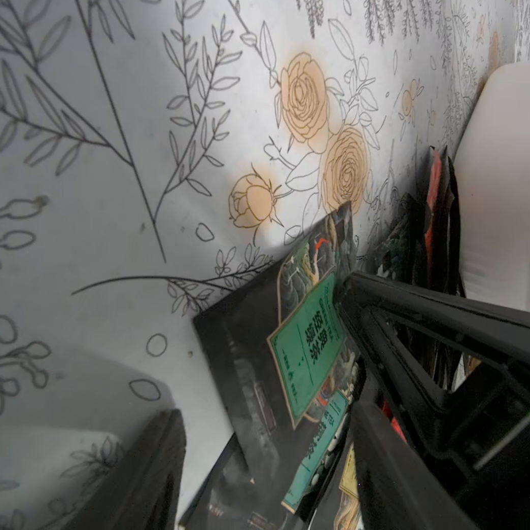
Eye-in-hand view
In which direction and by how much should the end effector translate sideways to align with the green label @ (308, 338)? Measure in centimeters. Right by 2 cm.
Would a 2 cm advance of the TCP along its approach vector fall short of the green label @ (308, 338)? Yes.
